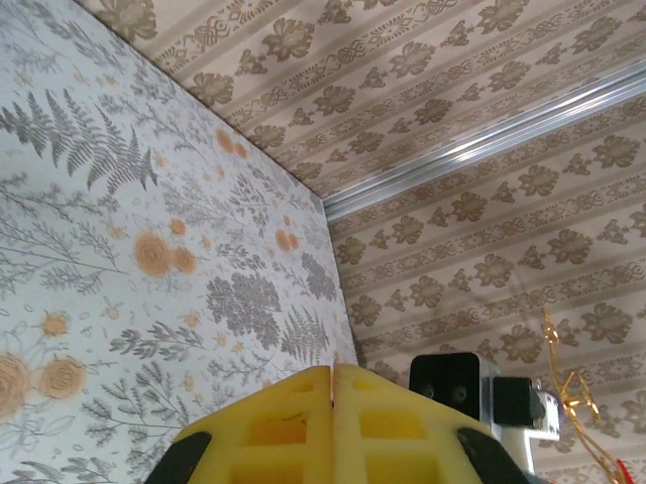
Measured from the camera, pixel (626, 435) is 596mm away.
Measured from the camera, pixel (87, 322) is 306mm away.
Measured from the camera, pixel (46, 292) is 286mm away.
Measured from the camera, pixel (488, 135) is 800mm away.
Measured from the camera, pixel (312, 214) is 824mm away.
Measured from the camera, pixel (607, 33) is 631mm away.
